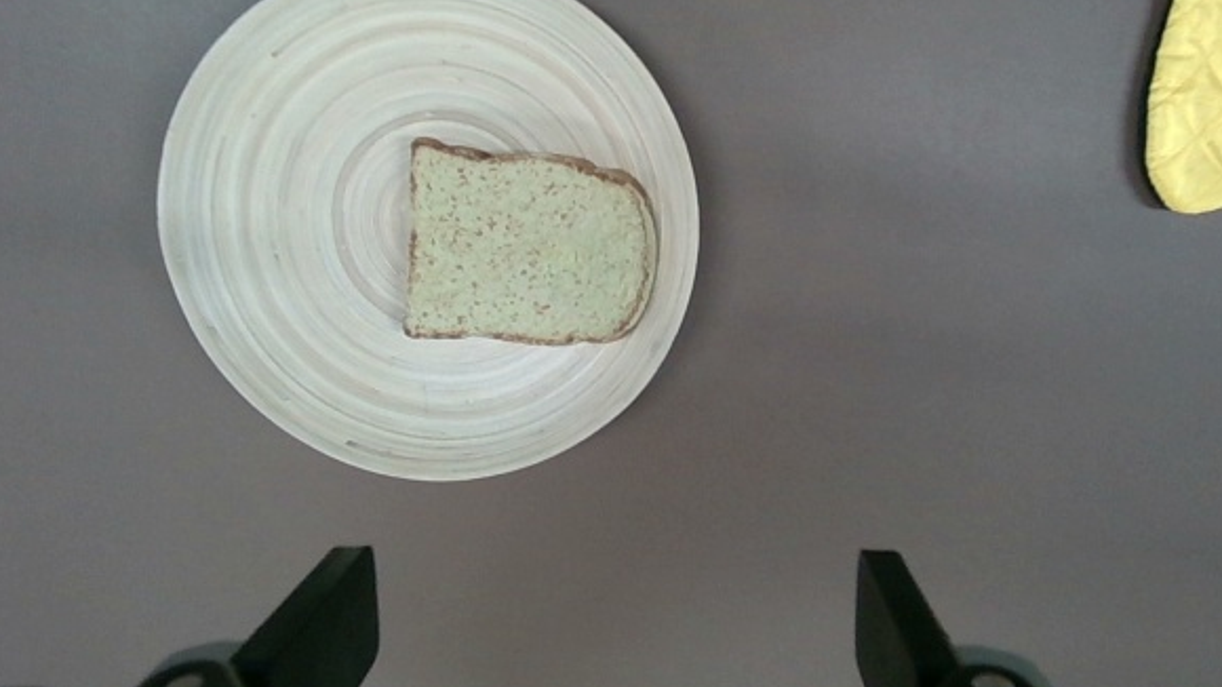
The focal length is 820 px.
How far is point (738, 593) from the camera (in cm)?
57.9
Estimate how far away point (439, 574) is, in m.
0.56
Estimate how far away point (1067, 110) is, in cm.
52.0
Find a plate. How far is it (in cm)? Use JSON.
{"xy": [382, 49], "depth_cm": 45.7}
